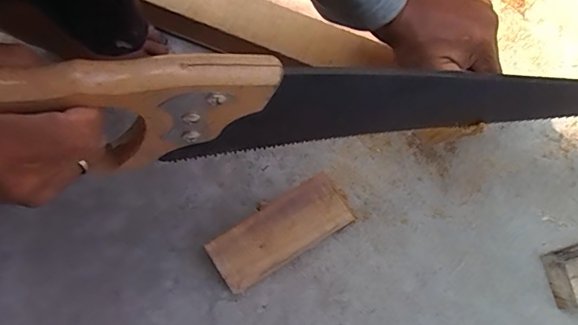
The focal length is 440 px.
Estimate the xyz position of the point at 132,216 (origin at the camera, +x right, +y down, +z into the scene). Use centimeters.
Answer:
(-16.4, 5.9, 49.0)

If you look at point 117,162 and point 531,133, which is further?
point 531,133

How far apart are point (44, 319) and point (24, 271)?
0.188 ft

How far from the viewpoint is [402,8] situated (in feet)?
1.227

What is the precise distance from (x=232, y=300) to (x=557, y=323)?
327mm

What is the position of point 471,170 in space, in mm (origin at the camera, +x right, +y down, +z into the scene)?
(201, 8, 468)

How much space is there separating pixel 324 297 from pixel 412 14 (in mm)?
275

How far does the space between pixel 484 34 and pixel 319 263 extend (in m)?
0.261

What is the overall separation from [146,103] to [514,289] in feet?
1.236

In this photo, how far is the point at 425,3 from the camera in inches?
14.85

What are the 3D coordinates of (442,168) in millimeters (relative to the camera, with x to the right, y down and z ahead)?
(169, 7, 471)

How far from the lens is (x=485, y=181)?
1.514 ft

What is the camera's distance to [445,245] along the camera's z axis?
17.25 inches

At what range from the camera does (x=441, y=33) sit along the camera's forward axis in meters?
0.360

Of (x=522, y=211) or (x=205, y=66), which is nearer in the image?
(x=205, y=66)

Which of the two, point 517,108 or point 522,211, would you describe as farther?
point 522,211

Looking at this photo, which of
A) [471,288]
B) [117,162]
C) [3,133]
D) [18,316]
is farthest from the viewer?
[18,316]

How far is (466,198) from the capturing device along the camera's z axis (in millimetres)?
456

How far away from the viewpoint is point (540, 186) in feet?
1.484

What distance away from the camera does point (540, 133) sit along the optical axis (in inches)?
18.66

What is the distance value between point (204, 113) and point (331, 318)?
0.250m

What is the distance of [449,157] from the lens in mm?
474

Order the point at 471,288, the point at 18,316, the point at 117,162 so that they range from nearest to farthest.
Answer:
the point at 117,162
the point at 471,288
the point at 18,316
